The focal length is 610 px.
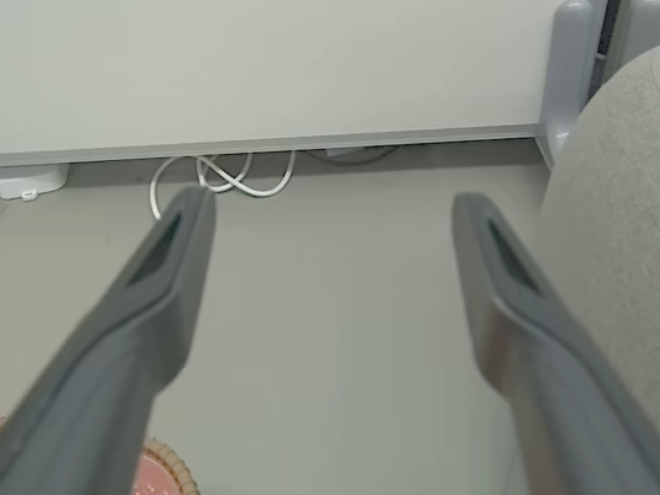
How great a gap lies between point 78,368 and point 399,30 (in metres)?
0.631

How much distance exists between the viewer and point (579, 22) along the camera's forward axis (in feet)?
2.041

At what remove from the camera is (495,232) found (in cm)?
9.3

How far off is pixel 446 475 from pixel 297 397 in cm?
15.3

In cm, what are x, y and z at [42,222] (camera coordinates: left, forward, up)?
(38.6, 80.5, 3.4)

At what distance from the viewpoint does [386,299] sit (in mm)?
665

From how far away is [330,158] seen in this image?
0.844 m

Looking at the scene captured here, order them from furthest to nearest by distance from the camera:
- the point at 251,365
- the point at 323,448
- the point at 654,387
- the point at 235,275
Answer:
the point at 235,275
the point at 251,365
the point at 323,448
the point at 654,387

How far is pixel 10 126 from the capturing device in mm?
754

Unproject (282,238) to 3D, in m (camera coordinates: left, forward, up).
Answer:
(0.060, 0.742, 0.012)

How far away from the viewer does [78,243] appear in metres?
0.768

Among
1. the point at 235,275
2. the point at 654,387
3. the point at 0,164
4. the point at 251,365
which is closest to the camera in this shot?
the point at 654,387

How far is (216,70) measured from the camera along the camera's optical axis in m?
0.685

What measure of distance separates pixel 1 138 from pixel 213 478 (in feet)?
1.704

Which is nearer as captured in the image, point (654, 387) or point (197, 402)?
point (654, 387)

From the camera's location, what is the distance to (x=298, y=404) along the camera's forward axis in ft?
1.935

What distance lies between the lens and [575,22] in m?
0.622

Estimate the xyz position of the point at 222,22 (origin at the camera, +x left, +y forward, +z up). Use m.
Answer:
(0.121, 0.641, 0.247)

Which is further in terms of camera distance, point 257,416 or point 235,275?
point 235,275

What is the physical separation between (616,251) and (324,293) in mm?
400

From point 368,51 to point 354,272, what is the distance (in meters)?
0.253

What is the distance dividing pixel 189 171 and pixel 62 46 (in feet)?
0.790

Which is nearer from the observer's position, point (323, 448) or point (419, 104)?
point (323, 448)
